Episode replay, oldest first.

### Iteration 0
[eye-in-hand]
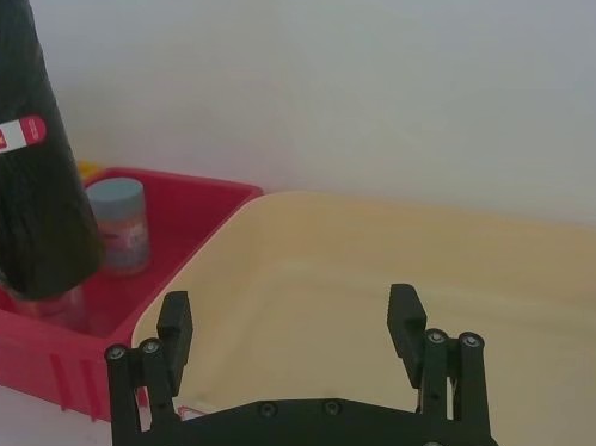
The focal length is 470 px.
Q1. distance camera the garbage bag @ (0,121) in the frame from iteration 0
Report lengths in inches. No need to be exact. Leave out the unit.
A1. 6


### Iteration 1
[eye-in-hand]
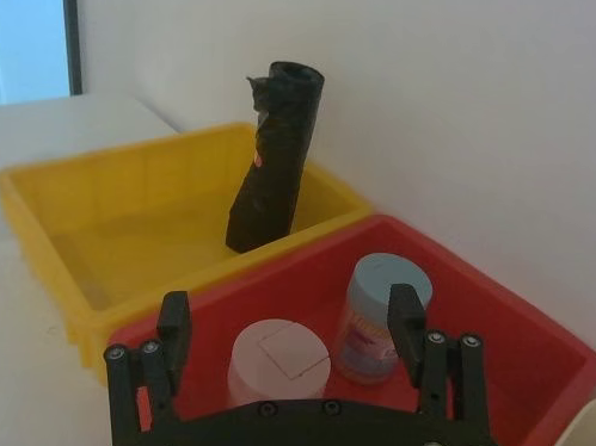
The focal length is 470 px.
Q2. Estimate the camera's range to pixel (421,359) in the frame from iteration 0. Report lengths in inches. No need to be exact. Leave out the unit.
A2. 6

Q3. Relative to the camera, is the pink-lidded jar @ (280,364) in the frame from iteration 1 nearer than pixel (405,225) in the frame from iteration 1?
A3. Yes

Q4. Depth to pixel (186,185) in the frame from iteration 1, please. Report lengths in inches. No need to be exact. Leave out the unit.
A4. 18

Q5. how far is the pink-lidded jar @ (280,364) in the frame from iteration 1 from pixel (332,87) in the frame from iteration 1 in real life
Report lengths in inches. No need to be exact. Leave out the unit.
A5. 10

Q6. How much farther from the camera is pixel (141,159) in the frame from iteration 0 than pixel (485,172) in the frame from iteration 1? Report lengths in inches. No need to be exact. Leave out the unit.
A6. 6

